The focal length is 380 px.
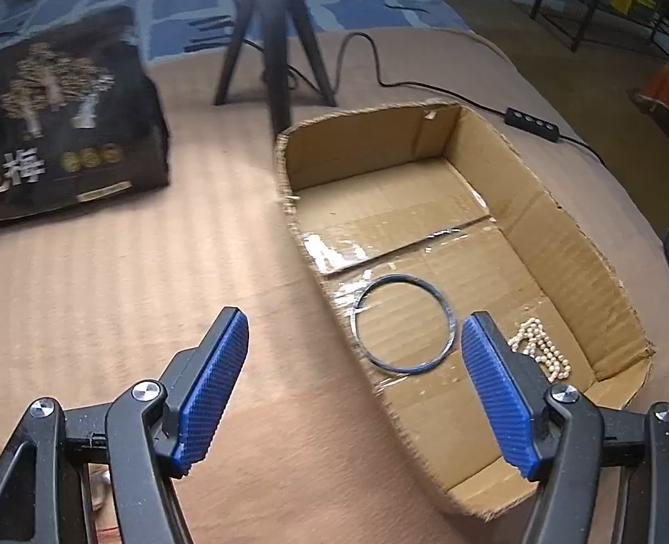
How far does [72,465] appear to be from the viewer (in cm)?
6.6

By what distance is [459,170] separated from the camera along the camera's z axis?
0.32 metres

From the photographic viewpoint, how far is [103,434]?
70 mm

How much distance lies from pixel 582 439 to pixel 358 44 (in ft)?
1.63

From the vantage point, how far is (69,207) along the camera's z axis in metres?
0.27

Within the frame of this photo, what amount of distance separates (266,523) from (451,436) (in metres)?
0.12

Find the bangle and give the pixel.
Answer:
(407, 280)

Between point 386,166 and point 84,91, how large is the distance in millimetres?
251

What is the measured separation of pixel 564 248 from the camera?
9.57 inches

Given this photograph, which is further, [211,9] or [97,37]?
[211,9]

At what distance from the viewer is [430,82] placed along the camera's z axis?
401 mm

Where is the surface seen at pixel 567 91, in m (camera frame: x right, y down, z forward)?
(0.848, -0.626, 1.087)

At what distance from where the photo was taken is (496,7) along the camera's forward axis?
1.43 meters

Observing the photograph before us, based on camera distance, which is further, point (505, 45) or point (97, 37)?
point (505, 45)

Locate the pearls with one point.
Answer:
(540, 350)

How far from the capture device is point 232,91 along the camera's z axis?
0.36 metres

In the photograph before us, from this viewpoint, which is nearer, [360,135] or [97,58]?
[97,58]

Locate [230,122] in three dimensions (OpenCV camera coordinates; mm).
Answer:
(-102, -141, 339)

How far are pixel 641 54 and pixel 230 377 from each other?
279.0cm

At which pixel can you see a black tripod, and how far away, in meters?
(276,30), 0.234 meters

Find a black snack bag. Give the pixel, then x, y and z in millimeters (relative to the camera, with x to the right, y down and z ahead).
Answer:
(40, 136), at (-227, -92, 216)
